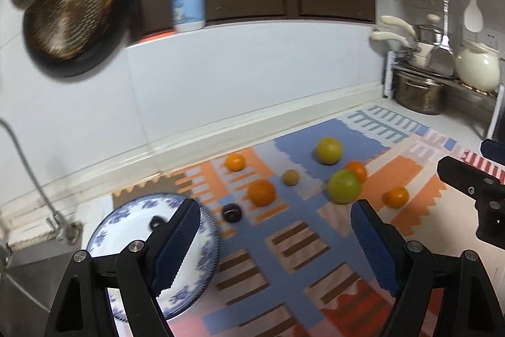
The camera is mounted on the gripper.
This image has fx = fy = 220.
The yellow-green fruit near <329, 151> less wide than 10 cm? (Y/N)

Y

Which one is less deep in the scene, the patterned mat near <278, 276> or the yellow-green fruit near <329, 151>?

The patterned mat

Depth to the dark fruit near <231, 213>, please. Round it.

28 cm

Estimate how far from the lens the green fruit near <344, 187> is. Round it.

29 cm

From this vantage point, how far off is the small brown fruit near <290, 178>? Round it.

34 cm

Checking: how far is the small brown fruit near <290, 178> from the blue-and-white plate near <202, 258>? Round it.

18 cm

